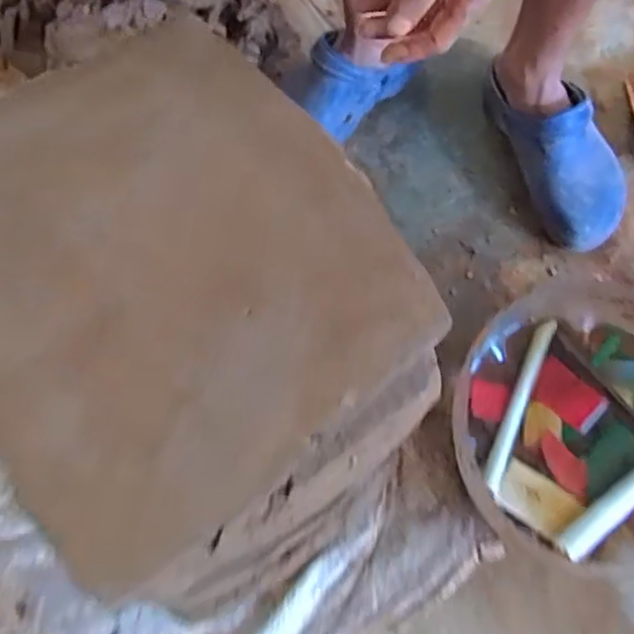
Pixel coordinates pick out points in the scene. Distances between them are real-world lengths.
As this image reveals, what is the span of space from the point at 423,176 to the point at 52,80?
434 millimetres

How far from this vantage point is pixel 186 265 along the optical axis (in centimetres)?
42.5

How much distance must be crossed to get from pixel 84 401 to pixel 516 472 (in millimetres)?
407

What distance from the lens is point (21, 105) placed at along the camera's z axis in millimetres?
477

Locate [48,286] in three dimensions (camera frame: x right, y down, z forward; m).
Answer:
(-0.153, -0.024, 0.427)

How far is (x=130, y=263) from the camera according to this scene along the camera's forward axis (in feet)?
1.39

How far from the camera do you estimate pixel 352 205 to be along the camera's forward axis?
1.443 ft

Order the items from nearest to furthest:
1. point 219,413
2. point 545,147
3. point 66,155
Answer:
point 219,413 < point 66,155 < point 545,147

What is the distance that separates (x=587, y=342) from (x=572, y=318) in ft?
0.09

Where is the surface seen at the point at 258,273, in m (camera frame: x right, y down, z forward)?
(-0.033, -0.031, 0.426)

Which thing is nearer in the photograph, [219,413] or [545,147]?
[219,413]

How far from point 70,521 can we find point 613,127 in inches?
28.09

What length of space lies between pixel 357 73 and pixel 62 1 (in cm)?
31.3

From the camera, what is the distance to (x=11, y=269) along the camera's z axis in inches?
17.05

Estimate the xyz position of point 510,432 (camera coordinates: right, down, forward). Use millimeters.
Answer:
(188, 104, 653)

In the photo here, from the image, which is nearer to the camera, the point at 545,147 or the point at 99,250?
the point at 99,250

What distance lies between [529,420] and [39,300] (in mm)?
447

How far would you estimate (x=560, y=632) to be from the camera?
0.63m

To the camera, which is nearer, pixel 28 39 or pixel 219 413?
pixel 219 413

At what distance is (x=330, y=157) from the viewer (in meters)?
0.45

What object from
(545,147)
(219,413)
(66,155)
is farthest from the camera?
(545,147)

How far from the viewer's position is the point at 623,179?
0.72m

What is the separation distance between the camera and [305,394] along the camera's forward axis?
16.06 inches
